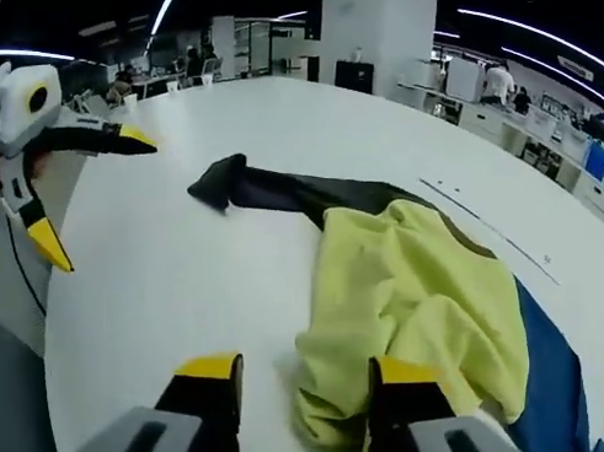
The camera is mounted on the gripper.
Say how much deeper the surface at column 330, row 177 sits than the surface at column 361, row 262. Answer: 0.16 m.
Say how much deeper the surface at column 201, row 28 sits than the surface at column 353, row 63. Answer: 2.13 m.
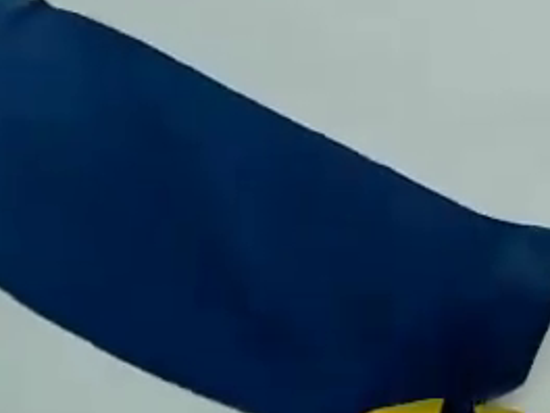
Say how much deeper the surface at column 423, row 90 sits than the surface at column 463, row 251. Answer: 0.04 m.
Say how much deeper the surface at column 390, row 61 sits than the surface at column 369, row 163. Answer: 0.03 m.
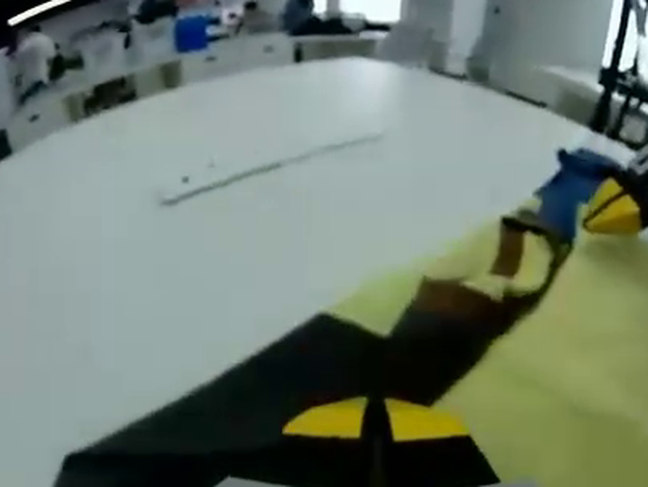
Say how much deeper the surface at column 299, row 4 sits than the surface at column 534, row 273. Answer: 3.64 m.
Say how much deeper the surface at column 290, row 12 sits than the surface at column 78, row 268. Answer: 3.58 m.
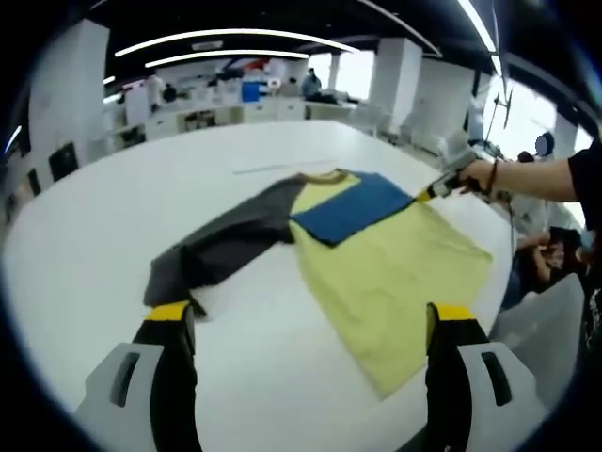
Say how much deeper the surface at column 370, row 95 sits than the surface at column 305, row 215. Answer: 3.58 m.
